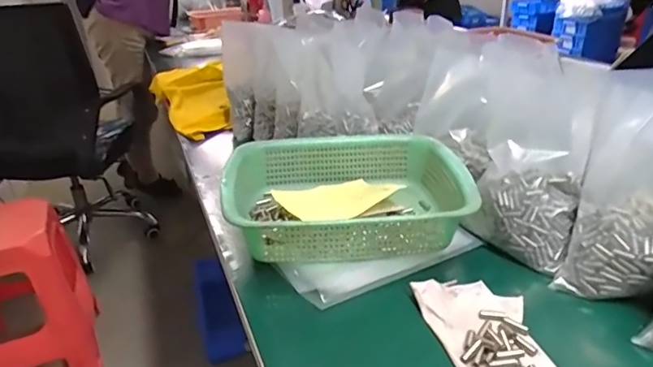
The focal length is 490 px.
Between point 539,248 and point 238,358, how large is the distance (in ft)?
3.61

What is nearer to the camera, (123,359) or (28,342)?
(28,342)

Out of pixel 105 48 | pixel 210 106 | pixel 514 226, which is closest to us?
pixel 514 226

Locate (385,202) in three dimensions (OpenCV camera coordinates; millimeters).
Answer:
(75, 24, 622)

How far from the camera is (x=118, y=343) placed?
1.53 meters

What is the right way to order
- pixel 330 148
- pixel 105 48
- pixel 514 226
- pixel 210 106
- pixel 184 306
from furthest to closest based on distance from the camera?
pixel 105 48, pixel 184 306, pixel 210 106, pixel 330 148, pixel 514 226

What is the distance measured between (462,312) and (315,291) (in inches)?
6.19

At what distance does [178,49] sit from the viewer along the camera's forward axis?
1.66 meters

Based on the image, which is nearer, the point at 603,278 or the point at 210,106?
the point at 603,278

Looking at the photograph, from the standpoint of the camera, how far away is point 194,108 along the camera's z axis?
1.15 m

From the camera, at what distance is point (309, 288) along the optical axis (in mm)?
540

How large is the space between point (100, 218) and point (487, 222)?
1.75 metres

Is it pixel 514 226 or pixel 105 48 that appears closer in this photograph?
pixel 514 226

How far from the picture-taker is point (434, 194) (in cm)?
66.0

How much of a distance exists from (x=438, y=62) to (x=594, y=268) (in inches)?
13.39

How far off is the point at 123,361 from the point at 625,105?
1.47 m

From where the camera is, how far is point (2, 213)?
1.27 metres

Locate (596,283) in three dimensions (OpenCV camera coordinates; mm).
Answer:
(288, 107, 520)

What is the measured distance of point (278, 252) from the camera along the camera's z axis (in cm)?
55.3

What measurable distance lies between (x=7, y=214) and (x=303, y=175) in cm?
97.0

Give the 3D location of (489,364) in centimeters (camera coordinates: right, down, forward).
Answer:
(14.5, 16.2, 43.5)

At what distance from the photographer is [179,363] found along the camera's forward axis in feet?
4.76

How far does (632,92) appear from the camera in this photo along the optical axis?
0.57 m
